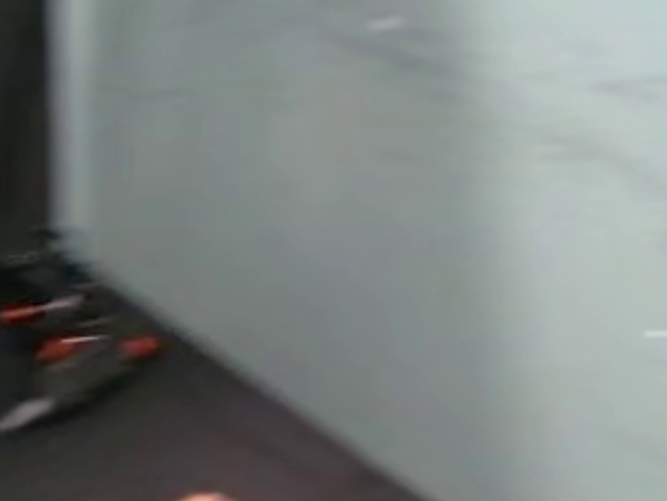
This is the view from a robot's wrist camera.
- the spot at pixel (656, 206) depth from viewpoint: 0.646 metres
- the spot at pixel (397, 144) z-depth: 0.803 metres
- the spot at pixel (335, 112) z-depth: 0.846 metres
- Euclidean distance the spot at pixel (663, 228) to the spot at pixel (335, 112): 0.329 metres
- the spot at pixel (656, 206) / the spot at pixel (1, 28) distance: 0.720 metres
